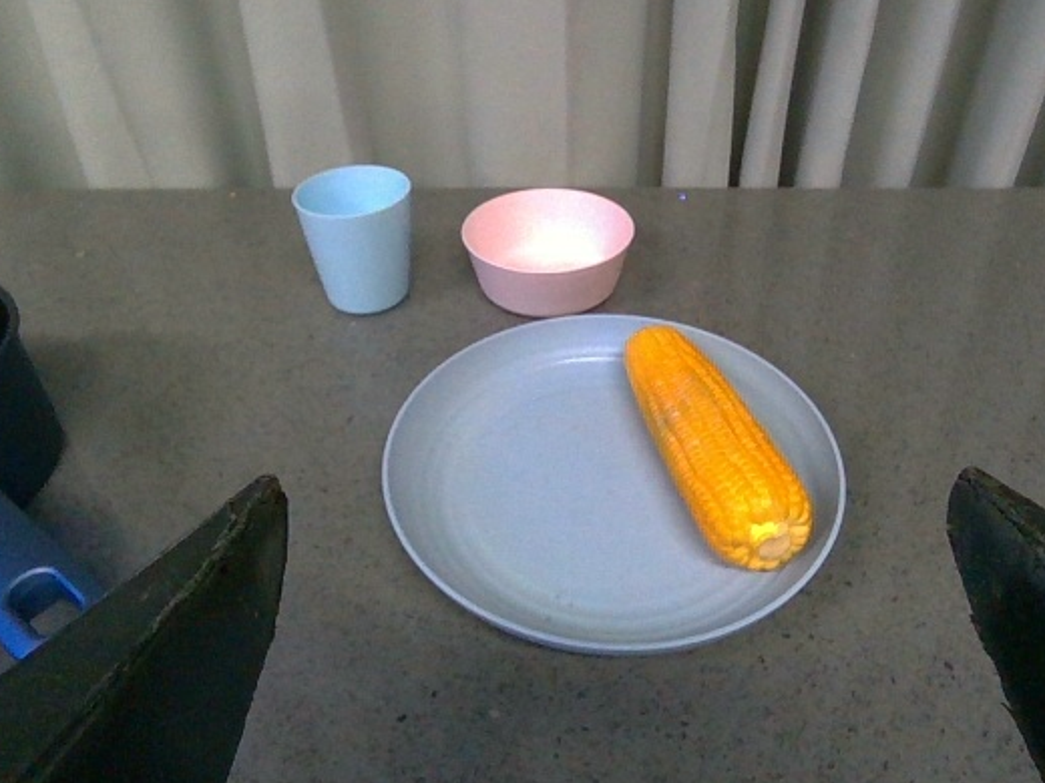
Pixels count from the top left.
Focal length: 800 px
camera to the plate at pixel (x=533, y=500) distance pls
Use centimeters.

Approximately 39.9 cm.

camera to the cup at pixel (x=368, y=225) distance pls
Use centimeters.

Approximately 50.2 cm.

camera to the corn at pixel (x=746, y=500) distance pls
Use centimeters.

Approximately 34.4 cm.

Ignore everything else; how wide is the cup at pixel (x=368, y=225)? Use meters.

Roughly 0.065 m.

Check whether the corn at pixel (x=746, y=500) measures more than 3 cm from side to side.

yep

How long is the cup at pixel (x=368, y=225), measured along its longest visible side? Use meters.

Approximately 0.102 m.

